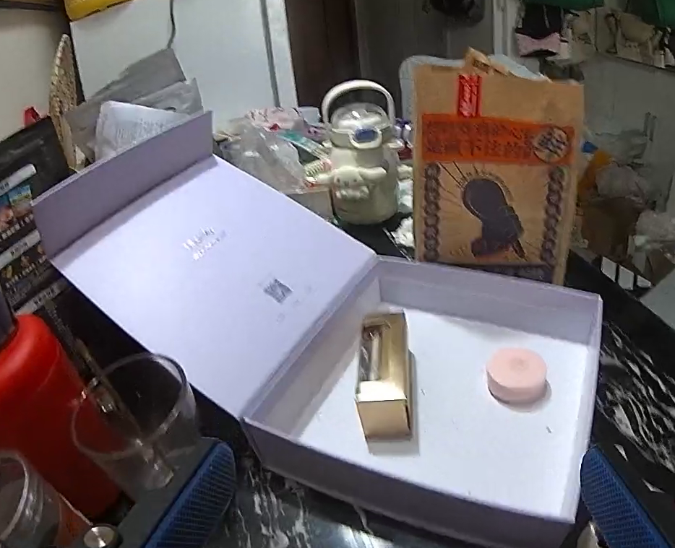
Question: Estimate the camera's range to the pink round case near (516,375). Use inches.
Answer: approx. 12.7 inches

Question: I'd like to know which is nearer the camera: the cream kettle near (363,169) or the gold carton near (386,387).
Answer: the gold carton

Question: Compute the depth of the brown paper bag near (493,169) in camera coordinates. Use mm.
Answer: approx. 370 millimeters

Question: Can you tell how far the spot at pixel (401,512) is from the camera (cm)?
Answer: approx. 25.8 centimeters

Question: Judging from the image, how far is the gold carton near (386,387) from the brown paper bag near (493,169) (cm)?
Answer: approx. 21.3 centimeters

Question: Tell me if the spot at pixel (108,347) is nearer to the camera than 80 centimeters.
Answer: yes

